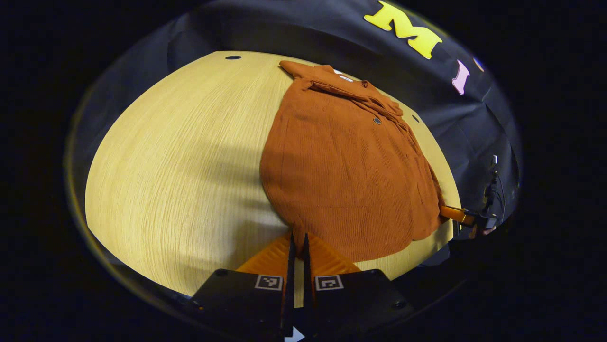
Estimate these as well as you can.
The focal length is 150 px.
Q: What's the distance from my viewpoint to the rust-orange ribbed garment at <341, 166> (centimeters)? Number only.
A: 21.4
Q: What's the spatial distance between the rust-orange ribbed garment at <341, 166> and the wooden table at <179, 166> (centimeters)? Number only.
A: 21.6
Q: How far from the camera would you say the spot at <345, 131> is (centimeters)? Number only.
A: 25.9
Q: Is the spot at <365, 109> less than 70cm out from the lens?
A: Yes
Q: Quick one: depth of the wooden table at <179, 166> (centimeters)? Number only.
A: 13.6
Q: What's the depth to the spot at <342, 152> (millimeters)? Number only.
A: 230
